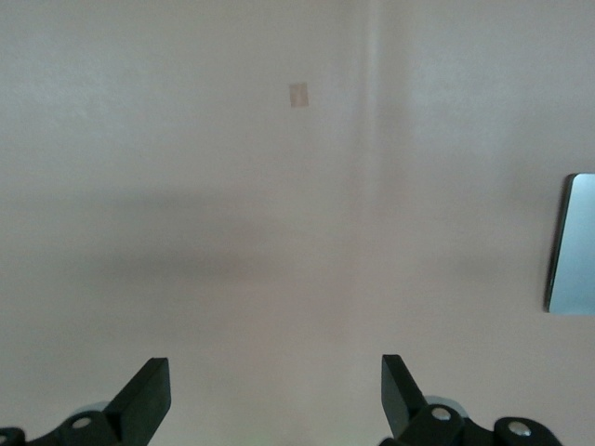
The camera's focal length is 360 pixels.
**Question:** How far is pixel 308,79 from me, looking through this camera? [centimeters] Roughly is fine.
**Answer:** approx. 47 cm

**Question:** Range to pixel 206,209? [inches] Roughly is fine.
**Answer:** approx. 20 in

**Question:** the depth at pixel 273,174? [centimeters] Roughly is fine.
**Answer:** approx. 50 cm

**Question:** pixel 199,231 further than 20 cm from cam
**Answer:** yes

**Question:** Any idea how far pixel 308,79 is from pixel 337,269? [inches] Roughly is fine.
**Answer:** approx. 11 in

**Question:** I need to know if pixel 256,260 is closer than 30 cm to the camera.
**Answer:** no

